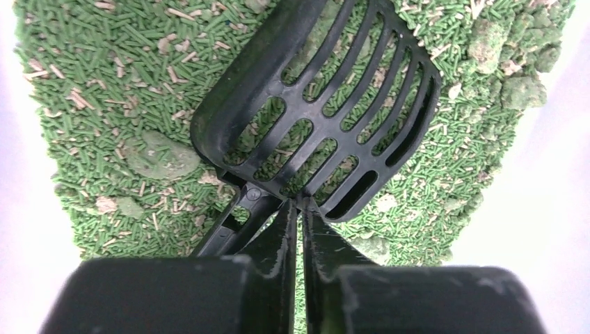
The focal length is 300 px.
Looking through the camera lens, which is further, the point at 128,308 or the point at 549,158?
the point at 549,158

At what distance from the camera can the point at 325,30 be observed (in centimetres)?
12.2

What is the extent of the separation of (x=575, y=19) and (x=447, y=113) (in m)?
0.079

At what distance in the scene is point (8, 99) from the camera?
0.123 meters

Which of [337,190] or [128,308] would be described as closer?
[128,308]

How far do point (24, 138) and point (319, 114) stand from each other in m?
0.131

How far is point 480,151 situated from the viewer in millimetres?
187

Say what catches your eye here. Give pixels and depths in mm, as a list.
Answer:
- scoop (320,111): 127 mm

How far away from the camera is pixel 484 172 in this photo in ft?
0.643

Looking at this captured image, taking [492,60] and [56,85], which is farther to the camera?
[492,60]

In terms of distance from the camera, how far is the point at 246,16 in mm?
125

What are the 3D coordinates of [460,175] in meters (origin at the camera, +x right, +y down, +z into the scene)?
(0.104, 0.006, 0.194)

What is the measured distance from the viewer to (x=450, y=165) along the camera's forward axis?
187mm

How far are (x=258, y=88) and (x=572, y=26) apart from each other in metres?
0.173

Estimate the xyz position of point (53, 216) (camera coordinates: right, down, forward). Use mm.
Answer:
(-127, 26, 153)

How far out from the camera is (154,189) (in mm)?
155

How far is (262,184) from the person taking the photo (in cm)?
13.7

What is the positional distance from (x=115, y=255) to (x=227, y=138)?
0.113 meters
